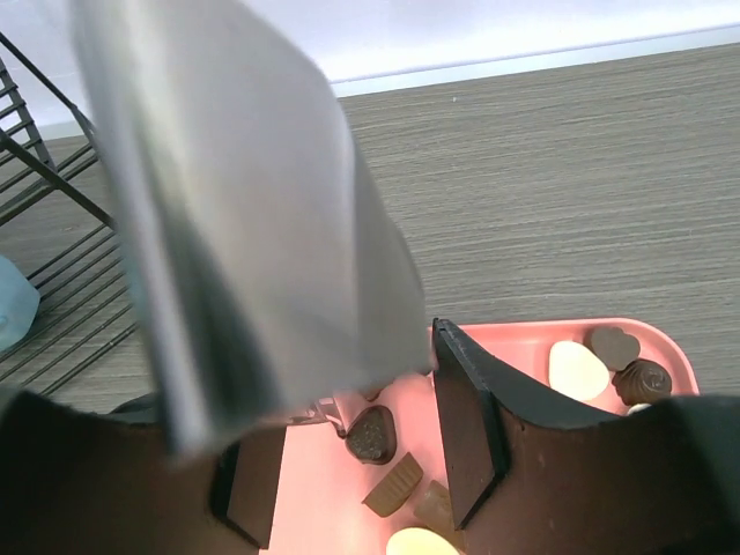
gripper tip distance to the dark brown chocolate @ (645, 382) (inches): 7
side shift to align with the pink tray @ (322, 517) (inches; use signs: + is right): -1
